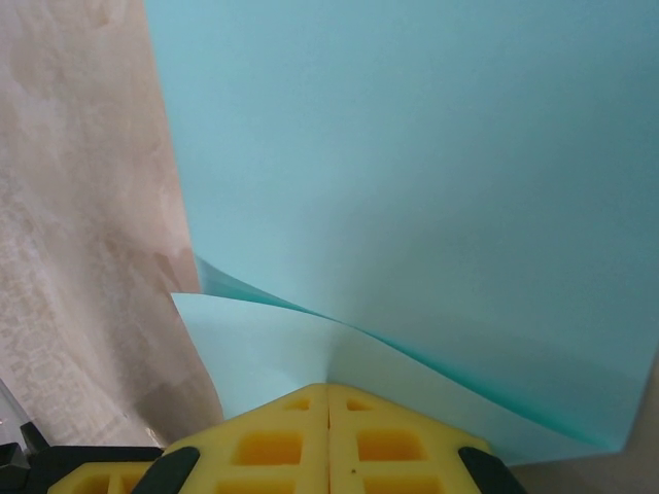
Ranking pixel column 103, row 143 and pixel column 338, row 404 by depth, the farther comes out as pixel column 103, row 143.
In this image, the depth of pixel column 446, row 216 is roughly 6.4 cm.
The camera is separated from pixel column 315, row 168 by 7.7 cm.
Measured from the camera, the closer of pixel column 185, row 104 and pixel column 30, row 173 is pixel column 185, row 104.
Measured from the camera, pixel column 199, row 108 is 9.4 cm away.
